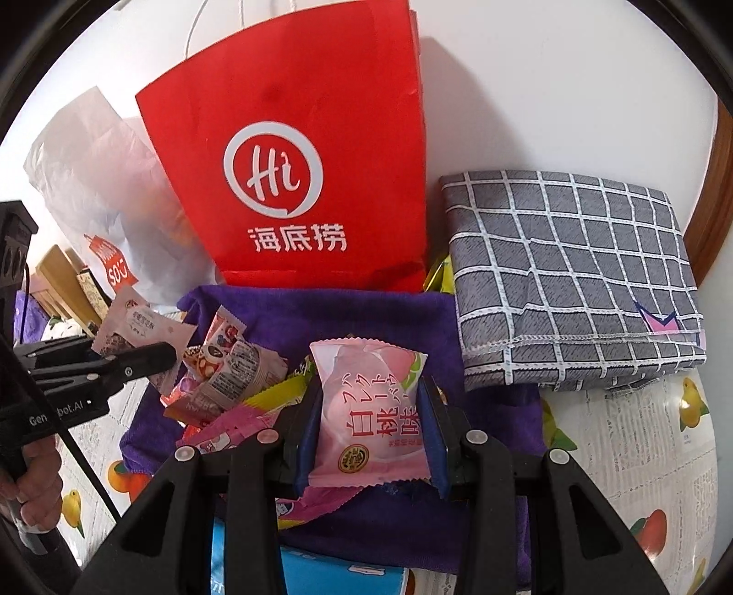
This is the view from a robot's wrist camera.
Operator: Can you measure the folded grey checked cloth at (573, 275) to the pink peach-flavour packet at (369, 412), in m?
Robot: About 0.224 m, straight-line.
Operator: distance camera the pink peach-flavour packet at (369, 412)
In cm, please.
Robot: Looks like 10.0 cm.
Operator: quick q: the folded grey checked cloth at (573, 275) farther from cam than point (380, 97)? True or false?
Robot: True
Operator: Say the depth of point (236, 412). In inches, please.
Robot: Looks like 6.2 in.
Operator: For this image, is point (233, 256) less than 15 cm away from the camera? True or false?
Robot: False
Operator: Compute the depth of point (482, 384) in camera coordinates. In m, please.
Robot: Depth: 0.180 m.
